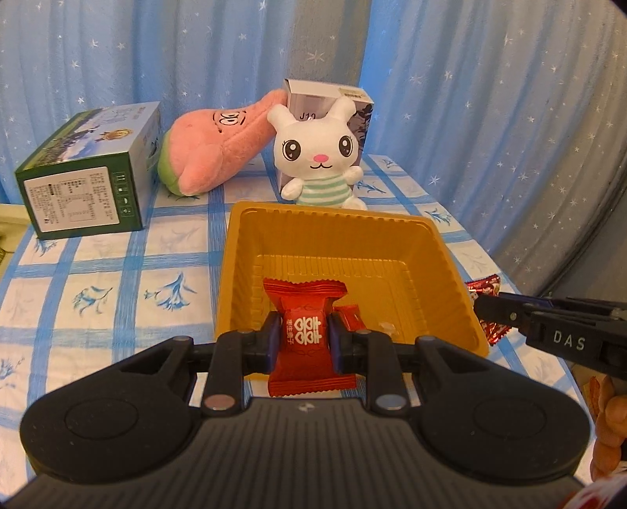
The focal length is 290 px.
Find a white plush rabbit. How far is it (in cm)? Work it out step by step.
Pixel: (316, 150)
Edge pixels: (274, 162), (357, 152)
Apparent size = √((357 − 274)² + (162 − 152)²) = 84 px
Real size ≈ 11.9 cm
Distance from the camera = focal length × real size ÷ apparent size = 290 × 11.9 ÷ 84 = 41.1 cm
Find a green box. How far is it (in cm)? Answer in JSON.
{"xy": [88, 179], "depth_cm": 30.2}
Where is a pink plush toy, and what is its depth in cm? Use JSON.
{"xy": [207, 145], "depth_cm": 40.0}
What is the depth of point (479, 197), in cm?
79.4
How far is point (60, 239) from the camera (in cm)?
33.6
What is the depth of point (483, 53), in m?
0.494
